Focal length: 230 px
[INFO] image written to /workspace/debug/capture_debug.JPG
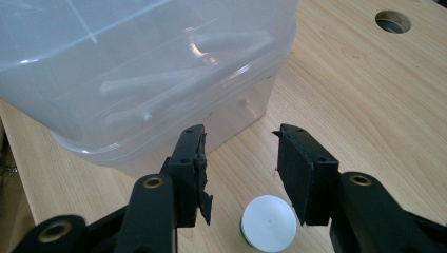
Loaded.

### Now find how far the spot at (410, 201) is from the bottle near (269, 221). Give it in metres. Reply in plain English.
That's roughly 0.160 m.

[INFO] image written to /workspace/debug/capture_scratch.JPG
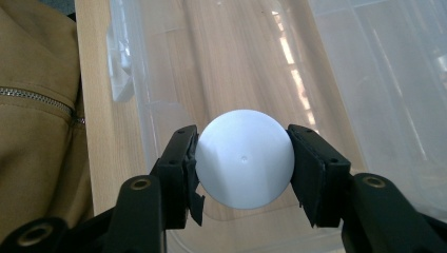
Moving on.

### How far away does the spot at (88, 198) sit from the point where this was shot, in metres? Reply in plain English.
It's about 0.245 m away.

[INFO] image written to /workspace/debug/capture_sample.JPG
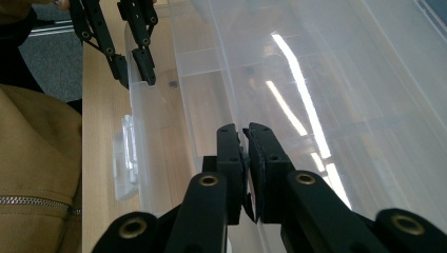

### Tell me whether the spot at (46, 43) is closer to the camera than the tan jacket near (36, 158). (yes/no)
no

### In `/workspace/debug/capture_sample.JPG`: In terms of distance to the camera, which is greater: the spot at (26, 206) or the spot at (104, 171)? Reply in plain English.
Farther: the spot at (104, 171)

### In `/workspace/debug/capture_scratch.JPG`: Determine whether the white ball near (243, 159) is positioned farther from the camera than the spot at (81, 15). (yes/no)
no

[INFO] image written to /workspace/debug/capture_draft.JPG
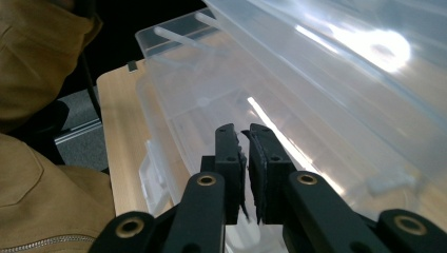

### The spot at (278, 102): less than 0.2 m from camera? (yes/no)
no

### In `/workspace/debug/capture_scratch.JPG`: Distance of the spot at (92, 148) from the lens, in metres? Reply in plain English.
About 0.236 m from the camera.

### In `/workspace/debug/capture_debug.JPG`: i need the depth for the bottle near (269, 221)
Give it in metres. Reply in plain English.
0.168 m, roughly.

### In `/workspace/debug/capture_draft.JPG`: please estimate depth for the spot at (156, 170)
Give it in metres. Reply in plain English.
Around 0.230 m.

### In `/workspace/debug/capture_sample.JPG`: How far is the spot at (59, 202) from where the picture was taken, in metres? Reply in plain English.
Estimated at 0.243 m.

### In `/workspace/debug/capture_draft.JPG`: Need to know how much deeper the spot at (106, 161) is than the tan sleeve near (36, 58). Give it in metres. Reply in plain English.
My estimate is 0.836 m.

